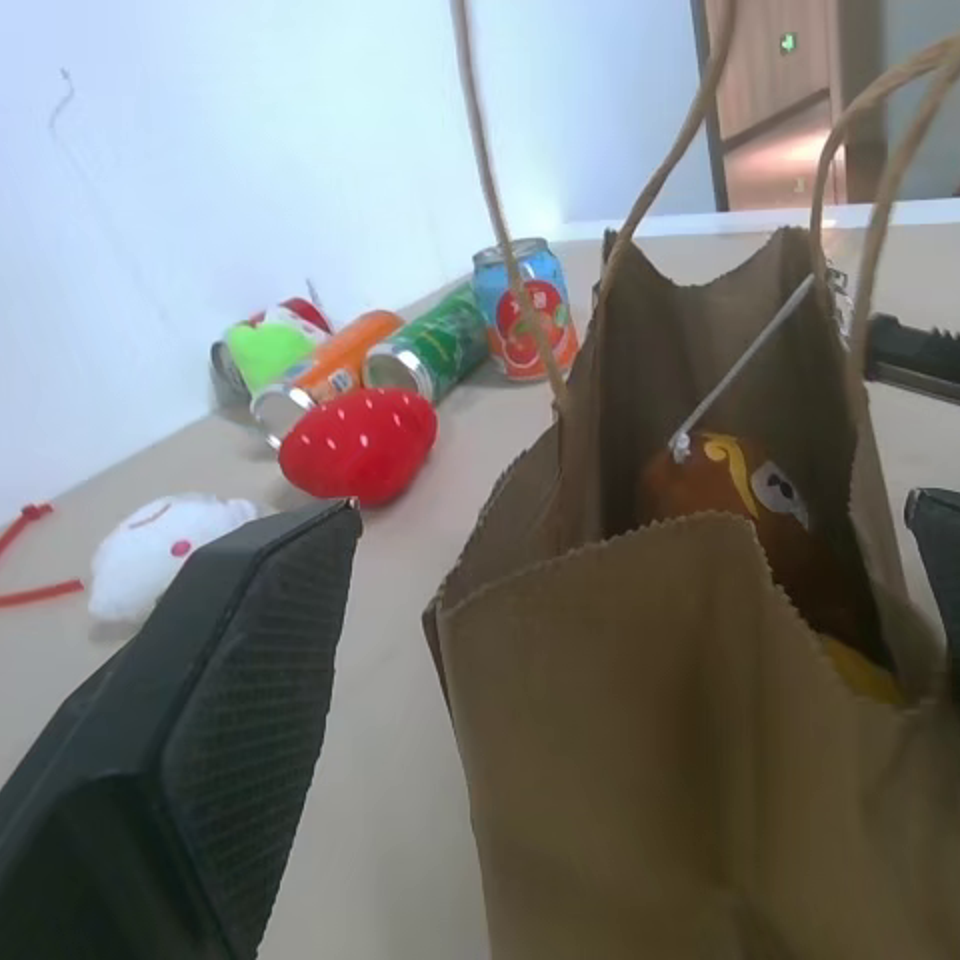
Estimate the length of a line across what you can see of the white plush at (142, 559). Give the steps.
Physical size ≈ 8.3 cm
Endpoints: (88, 609), (214, 496)
Size in the image = √((214 - 88)² + (609 - 496)²) = 169 px
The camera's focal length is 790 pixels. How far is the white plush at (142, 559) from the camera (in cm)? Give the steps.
Depth = focal length · physical size / size in the image = 790 · 8.3 / 169 = 38.8 cm
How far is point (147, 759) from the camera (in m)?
0.056
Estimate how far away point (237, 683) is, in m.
0.067
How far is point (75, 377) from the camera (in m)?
0.590
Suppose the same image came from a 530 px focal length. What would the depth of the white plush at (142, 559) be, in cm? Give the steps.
Depth = focal length · physical size / size in the image = 530 · 8.3 / 169 = 26.0 cm
